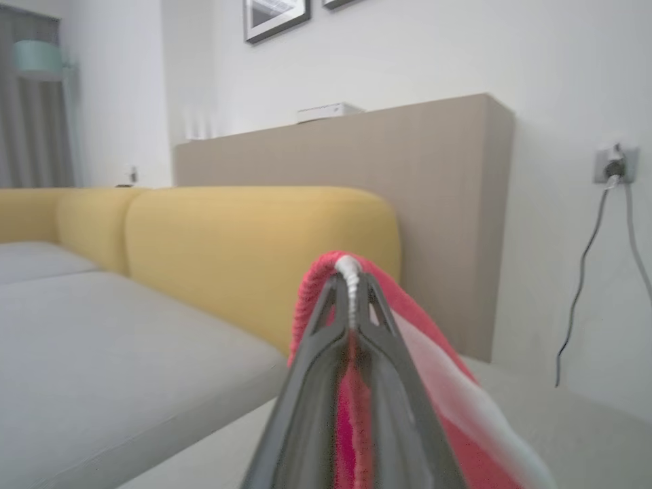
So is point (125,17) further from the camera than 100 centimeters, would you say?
yep
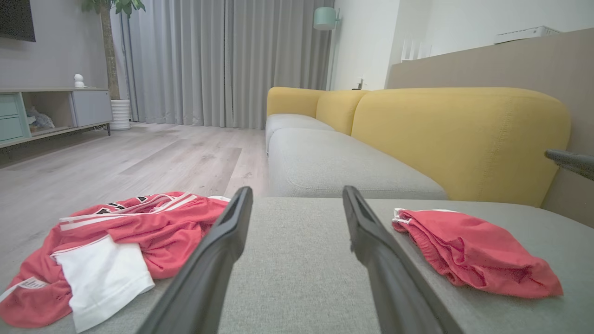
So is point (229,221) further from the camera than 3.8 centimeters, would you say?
yep
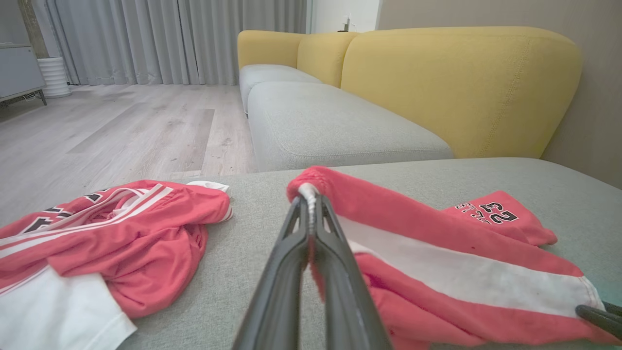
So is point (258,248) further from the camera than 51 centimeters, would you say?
nope
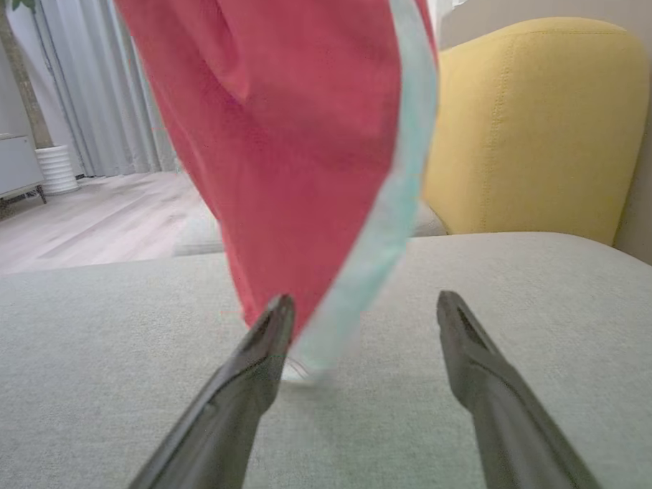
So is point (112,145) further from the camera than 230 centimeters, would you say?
yep
